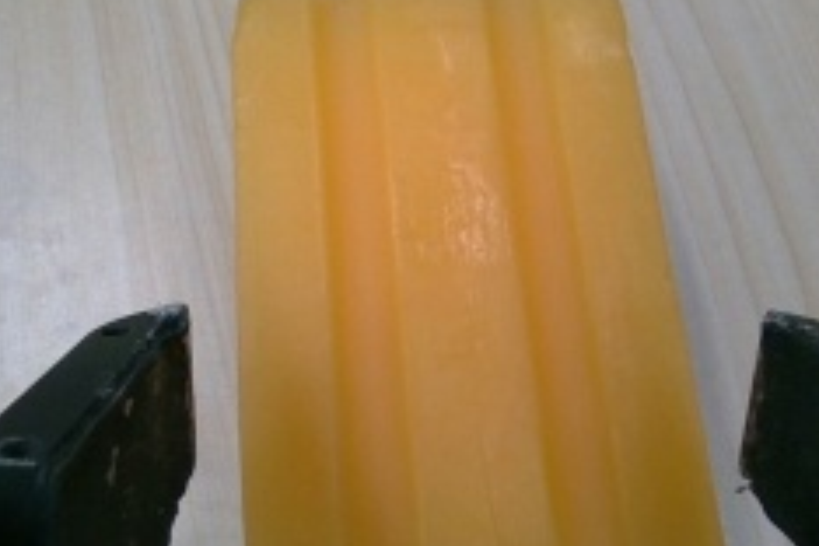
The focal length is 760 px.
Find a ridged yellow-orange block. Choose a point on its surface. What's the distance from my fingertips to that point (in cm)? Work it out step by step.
Where the fingertips would meet: pixel (454, 337), depth ≈ 11.2 cm
Ridged yellow-orange block: pixel (474, 470), depth ≈ 11.5 cm
Ahead = object depth - fingertip depth = 11.5 - 11.2 = 0.3 cm
Right of the fingertips ≈ 0.3 cm
Down from the fingertips ≈ 2.0 cm
Total distance = √(ahead² + right² + down²) = √(0.3² + 0.3² + 2.0²) = 2.0 cm
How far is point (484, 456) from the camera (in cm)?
11.6
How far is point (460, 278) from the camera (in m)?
0.123
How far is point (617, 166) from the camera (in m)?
0.130
